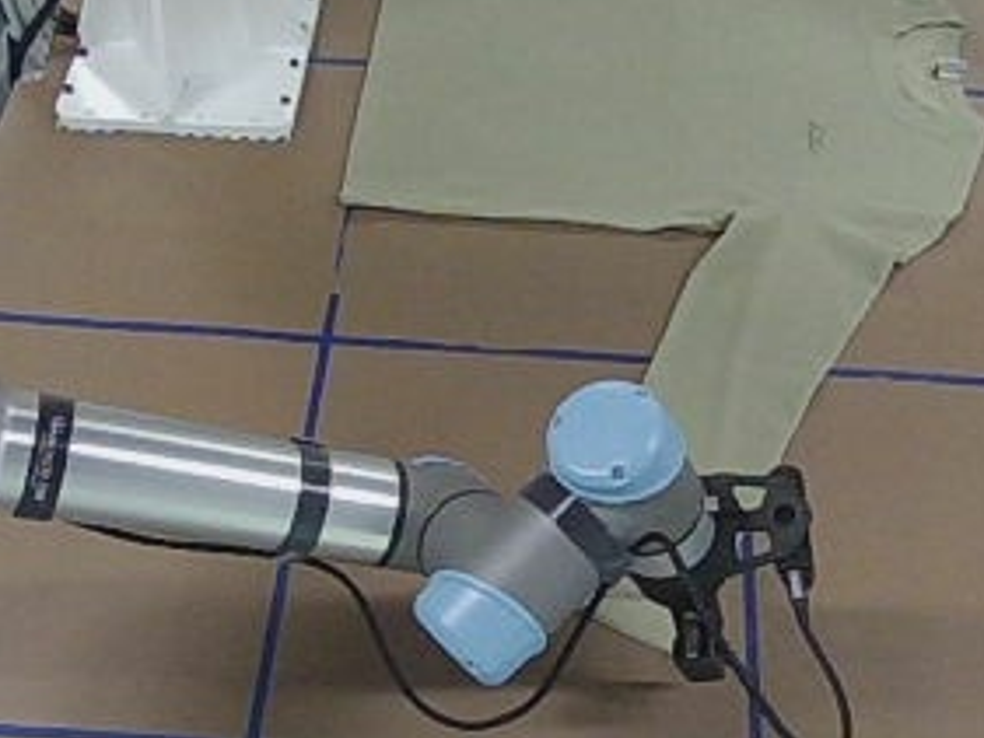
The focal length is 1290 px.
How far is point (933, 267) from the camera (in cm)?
131.0
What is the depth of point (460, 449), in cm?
118.3
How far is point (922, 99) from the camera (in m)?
1.44
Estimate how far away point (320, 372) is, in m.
1.23
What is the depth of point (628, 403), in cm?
76.2
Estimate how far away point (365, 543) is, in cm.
85.7
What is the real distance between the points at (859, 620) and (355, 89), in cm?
79.2
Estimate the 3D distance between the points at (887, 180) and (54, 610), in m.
0.94
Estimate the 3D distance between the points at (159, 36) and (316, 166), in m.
0.21
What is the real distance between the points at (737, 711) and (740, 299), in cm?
42.7
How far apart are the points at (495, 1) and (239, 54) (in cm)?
31.5
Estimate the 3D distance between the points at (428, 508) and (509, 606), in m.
0.13
